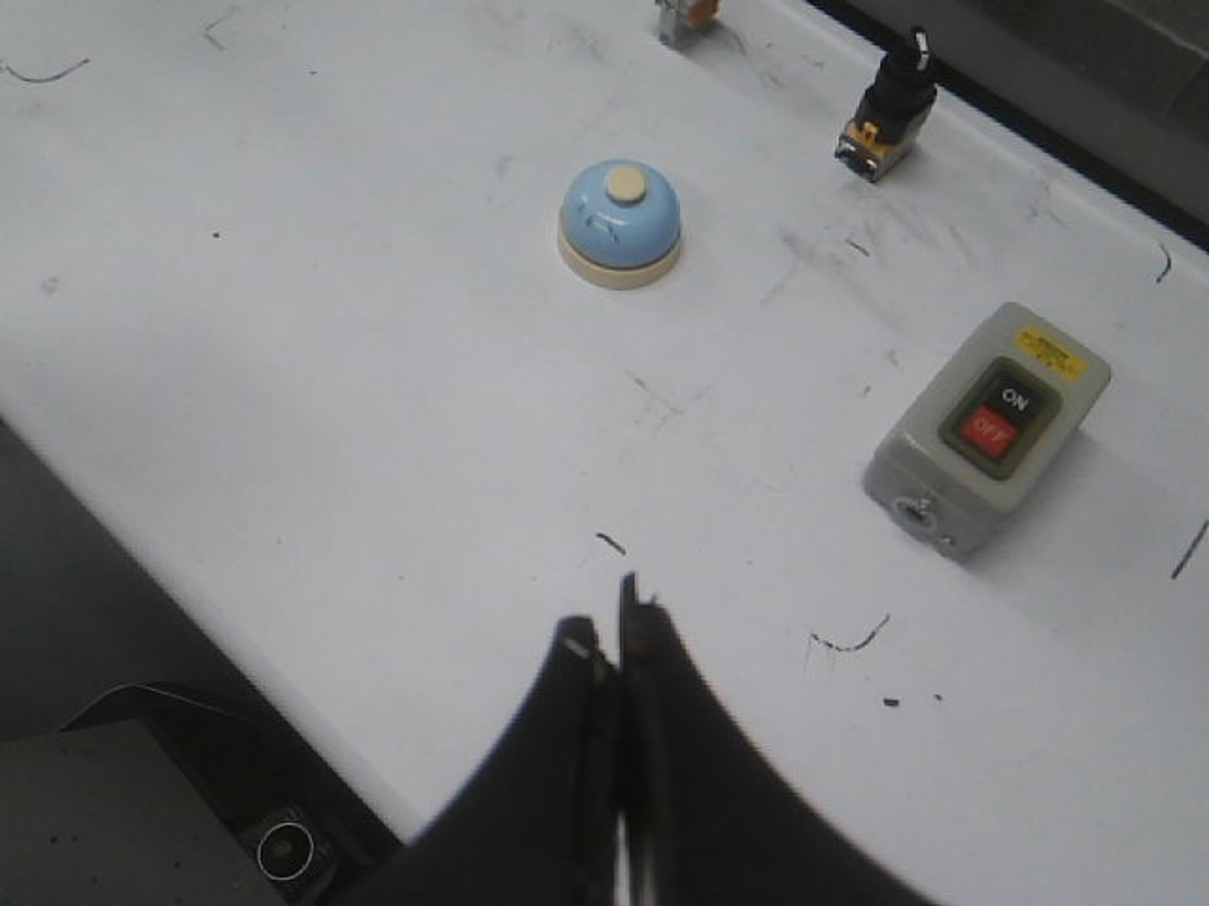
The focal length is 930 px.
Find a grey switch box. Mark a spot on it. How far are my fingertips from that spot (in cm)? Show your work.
Where the fingertips would meet: at (622, 685), depth ≈ 11.7 cm
Grey switch box: at (992, 419), depth ≈ 37.8 cm
Ahead = object depth - fingertip depth = 37.8 - 11.7 = 26.1 cm
Right of the fingertips ≈ 15.6 cm
Down from the fingertips ≈ -3.6 cm
Total distance = √(ahead² + right² + down²) = √(26.1² + 15.6² + (-3.6)²) = 30.6 cm
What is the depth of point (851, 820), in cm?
35.5
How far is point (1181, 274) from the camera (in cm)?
49.0
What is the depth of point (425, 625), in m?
0.37
